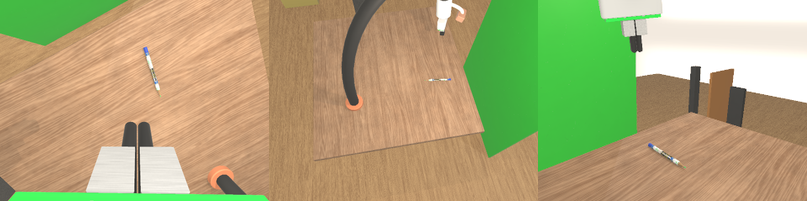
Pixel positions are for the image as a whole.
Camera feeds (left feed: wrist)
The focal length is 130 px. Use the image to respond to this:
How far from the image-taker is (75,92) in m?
0.360

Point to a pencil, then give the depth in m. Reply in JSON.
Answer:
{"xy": [151, 69], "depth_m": 0.358}

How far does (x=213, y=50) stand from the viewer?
37.3 centimetres

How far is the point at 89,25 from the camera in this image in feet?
3.757

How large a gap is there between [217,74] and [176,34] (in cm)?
17.1

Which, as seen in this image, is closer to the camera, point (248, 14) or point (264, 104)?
point (248, 14)

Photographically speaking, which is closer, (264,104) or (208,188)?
(264,104)

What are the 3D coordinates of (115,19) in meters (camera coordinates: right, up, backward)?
(-0.168, 0.716, -1.154)

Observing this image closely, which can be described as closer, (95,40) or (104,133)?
(95,40)

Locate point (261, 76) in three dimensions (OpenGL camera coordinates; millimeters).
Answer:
(396, 75, -410)

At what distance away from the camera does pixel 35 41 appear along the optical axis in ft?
3.225

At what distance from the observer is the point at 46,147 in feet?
1.281

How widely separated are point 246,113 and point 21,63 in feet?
5.226

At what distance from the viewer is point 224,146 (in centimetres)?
46.2

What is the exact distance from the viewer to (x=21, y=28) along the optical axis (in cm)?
76.8

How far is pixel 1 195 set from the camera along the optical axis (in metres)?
1.153

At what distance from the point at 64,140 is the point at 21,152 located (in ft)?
0.418

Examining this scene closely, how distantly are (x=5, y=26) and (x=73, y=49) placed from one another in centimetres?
67.7
